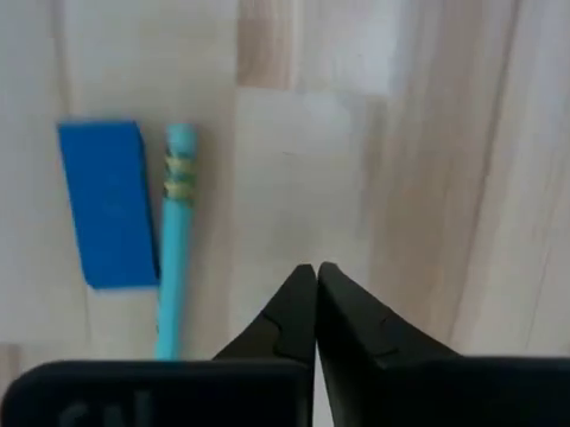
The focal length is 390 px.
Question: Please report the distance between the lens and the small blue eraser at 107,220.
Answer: I'd say 10.2 centimeters.

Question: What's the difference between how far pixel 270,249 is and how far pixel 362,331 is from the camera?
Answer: It's 5.0 centimeters farther away.

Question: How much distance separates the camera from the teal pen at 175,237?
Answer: Close to 10.7 centimeters.

